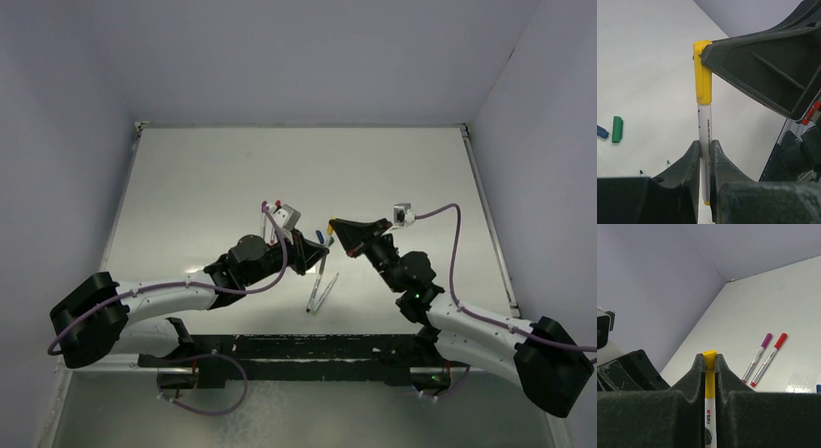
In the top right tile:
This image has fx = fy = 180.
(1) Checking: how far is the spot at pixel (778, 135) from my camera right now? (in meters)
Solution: 0.48 meters
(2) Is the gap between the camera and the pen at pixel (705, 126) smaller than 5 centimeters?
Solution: Nope
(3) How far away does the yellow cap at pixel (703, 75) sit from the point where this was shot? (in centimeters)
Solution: 12 centimeters
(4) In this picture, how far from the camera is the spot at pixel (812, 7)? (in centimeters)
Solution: 14 centimeters
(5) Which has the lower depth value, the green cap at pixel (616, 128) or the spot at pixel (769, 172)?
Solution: The green cap at pixel (616, 128)
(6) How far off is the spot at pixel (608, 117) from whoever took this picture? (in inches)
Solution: 12 inches
